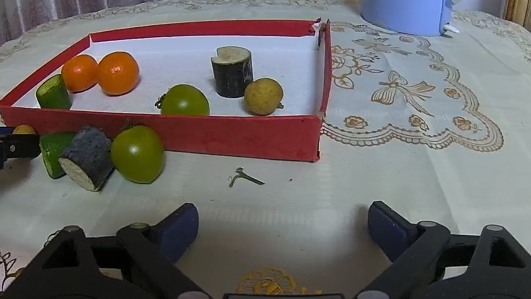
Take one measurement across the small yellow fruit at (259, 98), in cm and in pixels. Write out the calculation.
Actual size ≈ 2.9 cm
Edges: (246, 104), (282, 88)
Apparent size = √((282 − 246)² + (104 − 88)²) = 39 px
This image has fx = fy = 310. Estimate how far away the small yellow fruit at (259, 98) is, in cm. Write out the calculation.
Distance from the camera = focal length × actual size ÷ apparent size = 310 × 2.9 ÷ 39 = 23.1 cm
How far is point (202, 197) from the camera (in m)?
0.176
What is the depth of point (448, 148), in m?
0.207
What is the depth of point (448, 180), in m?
0.181
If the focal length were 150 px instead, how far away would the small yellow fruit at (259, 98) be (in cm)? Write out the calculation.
Distance from the camera = focal length × actual size ÷ apparent size = 150 × 2.9 ÷ 39 = 11.2 cm
